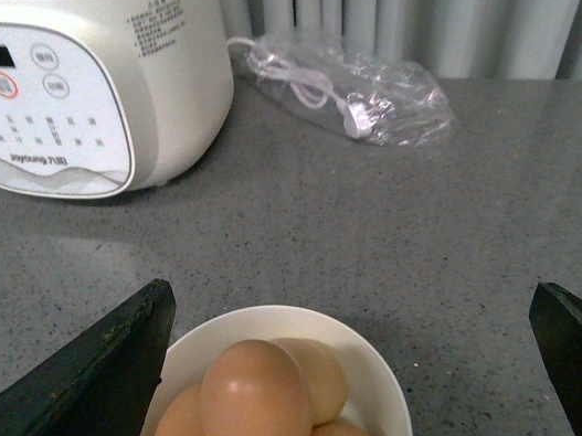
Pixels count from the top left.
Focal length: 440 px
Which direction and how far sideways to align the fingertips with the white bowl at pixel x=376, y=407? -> Right by 2cm.
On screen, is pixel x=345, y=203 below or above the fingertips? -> Above.
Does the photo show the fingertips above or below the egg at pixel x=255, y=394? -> Above.
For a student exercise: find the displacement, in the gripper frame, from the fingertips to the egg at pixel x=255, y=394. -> Left by 3cm; down by 7cm; forward by 2cm.
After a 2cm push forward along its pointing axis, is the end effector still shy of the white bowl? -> Yes.
